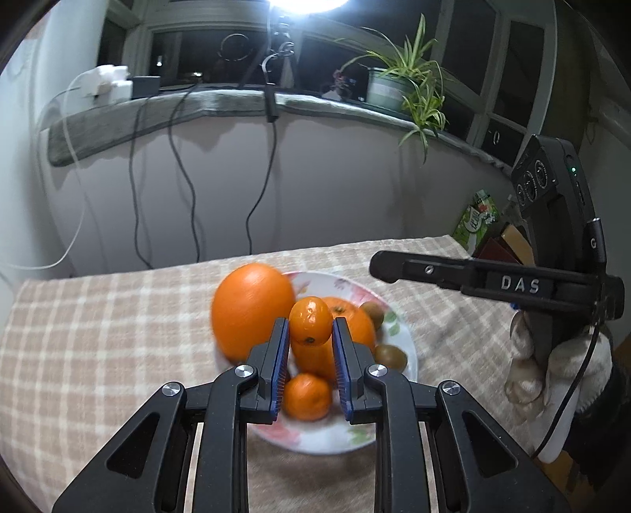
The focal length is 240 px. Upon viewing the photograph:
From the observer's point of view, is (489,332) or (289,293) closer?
(289,293)

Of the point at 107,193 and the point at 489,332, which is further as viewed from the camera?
the point at 107,193

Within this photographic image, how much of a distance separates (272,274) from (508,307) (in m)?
0.419

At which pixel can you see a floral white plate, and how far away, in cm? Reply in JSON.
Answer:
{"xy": [407, 341], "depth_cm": 21.2}

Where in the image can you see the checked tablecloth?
(99, 336)

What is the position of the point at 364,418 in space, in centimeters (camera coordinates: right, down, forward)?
(1.8, 5.1, 6.6)

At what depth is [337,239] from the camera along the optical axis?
61.4cm

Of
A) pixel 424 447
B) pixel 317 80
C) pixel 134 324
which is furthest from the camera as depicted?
pixel 317 80

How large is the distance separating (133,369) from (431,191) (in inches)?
29.84

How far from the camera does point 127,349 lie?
17.5 cm

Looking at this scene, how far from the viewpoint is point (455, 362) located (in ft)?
0.758

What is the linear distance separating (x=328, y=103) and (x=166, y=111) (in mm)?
280

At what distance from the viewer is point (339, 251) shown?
35.4 cm

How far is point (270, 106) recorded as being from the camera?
317mm

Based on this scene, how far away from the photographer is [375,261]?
16.5cm

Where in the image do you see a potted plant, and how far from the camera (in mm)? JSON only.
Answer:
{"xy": [398, 91], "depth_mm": 431}

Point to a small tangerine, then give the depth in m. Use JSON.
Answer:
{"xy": [310, 321], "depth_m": 0.116}

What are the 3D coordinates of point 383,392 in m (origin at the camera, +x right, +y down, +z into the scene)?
(0.024, 0.043, 0.069)

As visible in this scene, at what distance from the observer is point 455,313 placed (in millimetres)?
294

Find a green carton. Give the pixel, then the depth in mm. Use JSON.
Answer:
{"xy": [475, 221], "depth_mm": 713}

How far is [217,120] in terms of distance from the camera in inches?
12.76

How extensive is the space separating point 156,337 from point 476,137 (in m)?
2.303
